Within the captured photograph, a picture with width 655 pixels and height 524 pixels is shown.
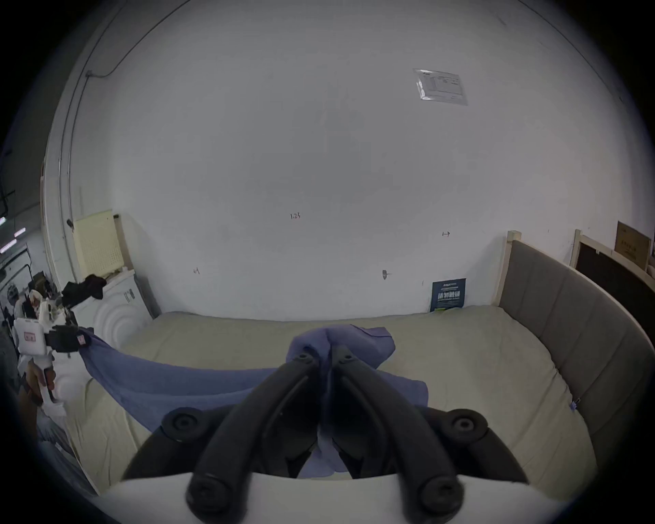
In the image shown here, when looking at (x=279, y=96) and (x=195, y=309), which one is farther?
(x=195, y=309)

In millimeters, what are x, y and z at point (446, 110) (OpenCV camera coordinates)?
(469, -600, 511)

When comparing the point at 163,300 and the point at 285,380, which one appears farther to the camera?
the point at 163,300

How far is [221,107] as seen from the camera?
1.968 ft

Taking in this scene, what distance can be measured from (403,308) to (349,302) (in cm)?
25.3

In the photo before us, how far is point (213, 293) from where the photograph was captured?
94.2cm

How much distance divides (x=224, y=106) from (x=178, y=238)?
0.72 meters

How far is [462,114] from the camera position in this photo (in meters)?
0.50

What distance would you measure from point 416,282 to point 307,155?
683 millimetres

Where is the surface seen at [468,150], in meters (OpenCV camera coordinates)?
(0.565, -0.446, 0.555)

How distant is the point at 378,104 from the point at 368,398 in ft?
2.71

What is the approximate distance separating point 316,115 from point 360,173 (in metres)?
0.28

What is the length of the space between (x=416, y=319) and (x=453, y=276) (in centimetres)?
25.9

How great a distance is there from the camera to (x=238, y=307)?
944 millimetres

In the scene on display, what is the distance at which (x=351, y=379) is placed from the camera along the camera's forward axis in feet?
0.24

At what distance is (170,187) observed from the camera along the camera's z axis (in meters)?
0.76

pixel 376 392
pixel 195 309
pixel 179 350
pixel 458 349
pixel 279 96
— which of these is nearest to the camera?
pixel 376 392

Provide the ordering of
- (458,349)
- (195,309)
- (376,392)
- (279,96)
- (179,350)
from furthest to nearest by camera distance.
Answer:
(195,309) > (179,350) > (279,96) > (458,349) > (376,392)

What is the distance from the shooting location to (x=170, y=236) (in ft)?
2.84

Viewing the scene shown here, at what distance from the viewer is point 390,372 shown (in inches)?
20.43

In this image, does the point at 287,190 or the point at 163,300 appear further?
the point at 163,300

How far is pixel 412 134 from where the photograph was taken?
578mm

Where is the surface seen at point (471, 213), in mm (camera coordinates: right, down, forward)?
(595, -203, 643)
